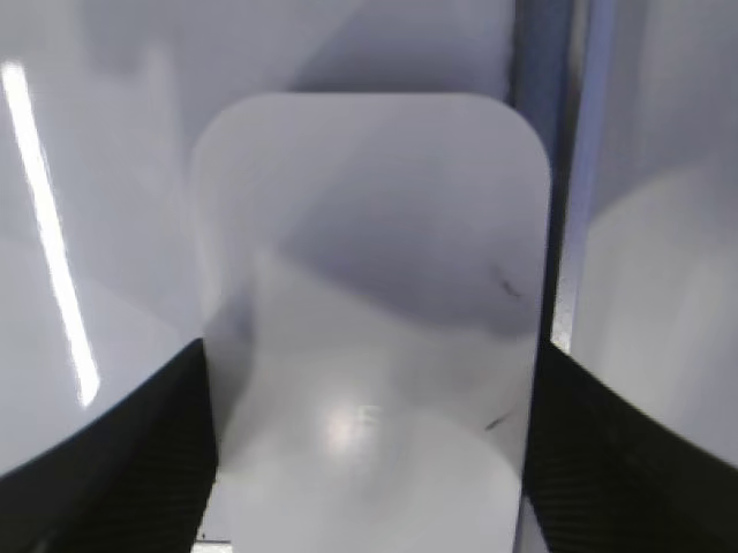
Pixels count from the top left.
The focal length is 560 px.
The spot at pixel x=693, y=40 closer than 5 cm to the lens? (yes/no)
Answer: no
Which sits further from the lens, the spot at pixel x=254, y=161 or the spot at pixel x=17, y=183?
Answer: the spot at pixel x=17, y=183
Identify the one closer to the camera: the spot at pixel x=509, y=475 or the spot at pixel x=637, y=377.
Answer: the spot at pixel x=509, y=475
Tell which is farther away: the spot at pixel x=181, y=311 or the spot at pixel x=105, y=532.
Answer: the spot at pixel x=181, y=311
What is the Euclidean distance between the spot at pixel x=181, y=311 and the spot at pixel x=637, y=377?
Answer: 12.3 cm
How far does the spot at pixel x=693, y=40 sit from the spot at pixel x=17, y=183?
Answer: 15.2 cm
